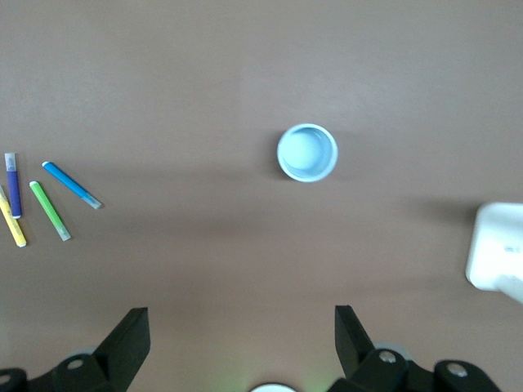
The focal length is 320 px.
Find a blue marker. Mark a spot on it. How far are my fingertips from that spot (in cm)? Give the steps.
Where the fingertips would meet: at (242, 312), depth: about 16.4 cm
Blue marker: at (13, 187), depth: about 61.2 cm
Forward = object depth - fingertip depth = 61.2 - 16.4 = 44.8 cm
Right of the fingertips: about -47.8 cm
Down from the fingertips: about -7.9 cm
Straight-line distance = sqrt(forward^2 + right^2 + down^2) = sqrt(44.8^2 + (-47.8)^2 + (-7.9)^2) = 66.0 cm
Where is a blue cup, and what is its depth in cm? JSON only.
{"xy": [307, 149], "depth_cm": 55.0}
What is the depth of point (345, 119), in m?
0.564
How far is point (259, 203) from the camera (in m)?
0.605
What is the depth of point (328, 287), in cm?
63.3
